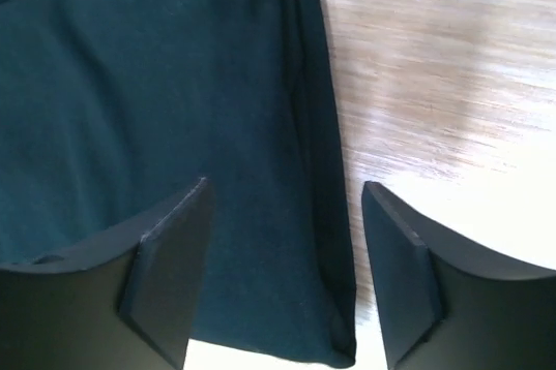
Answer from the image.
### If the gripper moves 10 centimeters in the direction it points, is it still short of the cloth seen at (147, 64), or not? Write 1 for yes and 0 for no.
0

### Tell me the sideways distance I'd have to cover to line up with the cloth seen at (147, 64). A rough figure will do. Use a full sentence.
To be in line with the cloth seen at (147, 64), the fingertips should slide 7 centimeters left.

